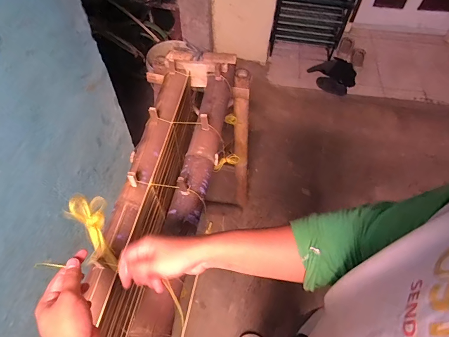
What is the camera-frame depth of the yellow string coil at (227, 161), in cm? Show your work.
Opposite edges: (214, 162), (239, 161)
Real span parallel to the image plane ≈ 7.2 cm
Span in pixels = √((239 - 214)² + (162 - 161)²) = 25 px
Focal length ≈ 310 px
Depth = focal length × real span / span in pixels = 310 × 7.2 / 25 = 89.3 cm
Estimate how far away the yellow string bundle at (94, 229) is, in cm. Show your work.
Opposite edges: (81, 194), (94, 264)
Real span parallel to the image plane ≈ 10.6 cm
Span in pixels = √((94 - 81)² + (264 - 194)²) = 71 px
Depth = focal length × real span / span in pixels = 310 × 10.6 / 71 = 46.3 cm
